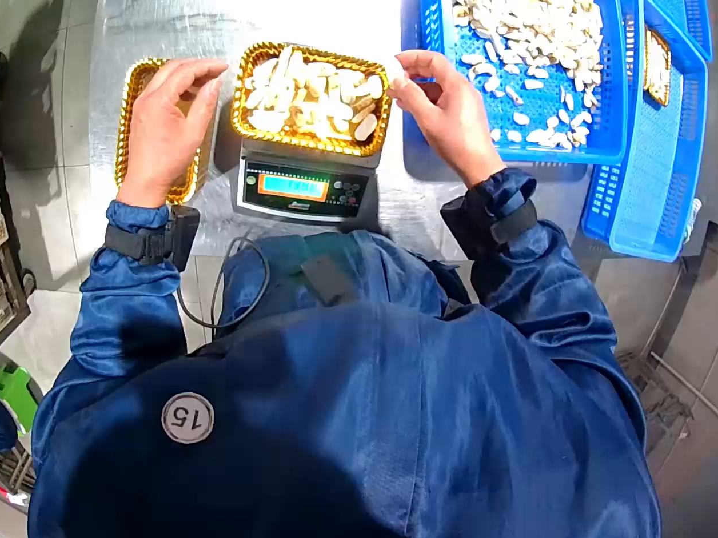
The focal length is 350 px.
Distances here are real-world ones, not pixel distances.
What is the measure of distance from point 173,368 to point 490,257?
298mm

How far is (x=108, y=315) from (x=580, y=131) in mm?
818

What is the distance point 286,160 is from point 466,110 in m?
0.25

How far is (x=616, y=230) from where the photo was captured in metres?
0.58

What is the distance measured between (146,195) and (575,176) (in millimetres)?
765

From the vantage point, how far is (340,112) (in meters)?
0.41

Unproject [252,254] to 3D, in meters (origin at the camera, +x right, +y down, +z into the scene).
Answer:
(-0.145, -0.018, 0.465)

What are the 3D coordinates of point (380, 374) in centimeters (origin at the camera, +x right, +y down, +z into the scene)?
(1.2, 5.5, 17.7)

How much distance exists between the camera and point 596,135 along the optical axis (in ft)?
1.86

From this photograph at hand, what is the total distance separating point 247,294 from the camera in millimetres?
421

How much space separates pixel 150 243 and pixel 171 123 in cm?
11.5

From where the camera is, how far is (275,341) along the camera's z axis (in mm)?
203

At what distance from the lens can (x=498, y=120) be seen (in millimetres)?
547

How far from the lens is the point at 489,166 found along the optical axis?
1.021ft

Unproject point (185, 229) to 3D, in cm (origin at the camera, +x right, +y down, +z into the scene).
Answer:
(-17.9, -3.8, 33.2)

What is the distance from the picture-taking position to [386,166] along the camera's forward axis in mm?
555

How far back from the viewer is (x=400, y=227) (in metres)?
0.60

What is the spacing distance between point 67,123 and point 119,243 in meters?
1.27
